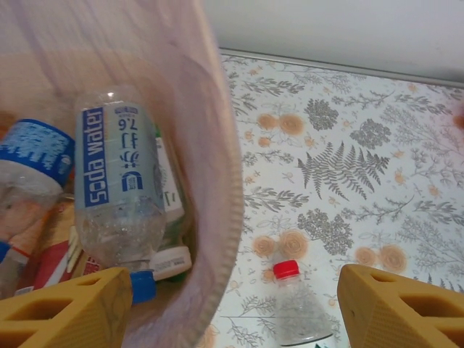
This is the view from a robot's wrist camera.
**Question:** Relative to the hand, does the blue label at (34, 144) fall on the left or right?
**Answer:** I'd say left.

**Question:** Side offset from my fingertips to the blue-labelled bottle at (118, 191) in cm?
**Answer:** About 7.4 cm left.

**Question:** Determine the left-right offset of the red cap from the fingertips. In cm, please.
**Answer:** For the red cap: 6.8 cm right.

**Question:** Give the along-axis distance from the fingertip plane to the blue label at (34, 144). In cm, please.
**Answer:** 14.2 cm in the pointing direction.

